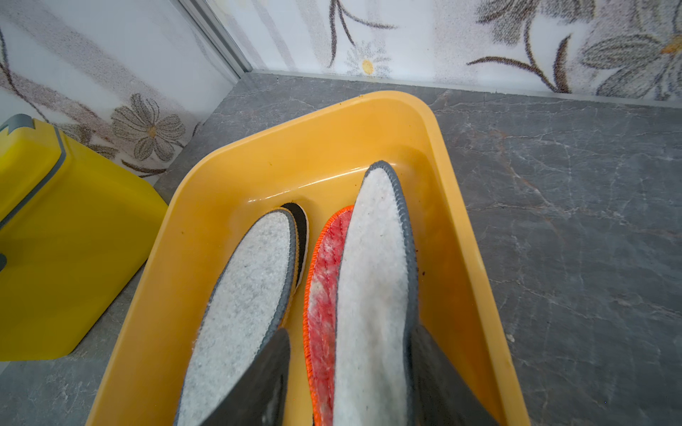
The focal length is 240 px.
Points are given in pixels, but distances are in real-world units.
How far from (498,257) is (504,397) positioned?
0.102 m

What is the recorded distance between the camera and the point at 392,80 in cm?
30.8

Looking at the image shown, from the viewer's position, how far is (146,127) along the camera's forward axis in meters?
0.431

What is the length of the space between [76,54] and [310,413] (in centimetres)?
52.9

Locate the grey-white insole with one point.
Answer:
(372, 276)

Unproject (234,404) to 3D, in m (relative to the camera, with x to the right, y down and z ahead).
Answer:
(-0.029, 0.048, 0.062)

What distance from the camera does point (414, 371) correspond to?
0.083m

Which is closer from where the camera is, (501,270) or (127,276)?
(501,270)

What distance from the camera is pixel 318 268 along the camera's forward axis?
181mm

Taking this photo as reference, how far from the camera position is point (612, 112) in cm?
18.9

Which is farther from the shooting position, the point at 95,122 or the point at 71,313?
the point at 95,122

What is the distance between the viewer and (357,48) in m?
0.326

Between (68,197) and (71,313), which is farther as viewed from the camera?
(71,313)

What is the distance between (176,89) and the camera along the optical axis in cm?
44.6

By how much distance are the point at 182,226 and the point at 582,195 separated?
0.325m

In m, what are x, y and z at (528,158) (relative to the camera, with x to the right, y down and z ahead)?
(0.149, -0.037, 0.197)

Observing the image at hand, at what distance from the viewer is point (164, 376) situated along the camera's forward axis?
18.3cm
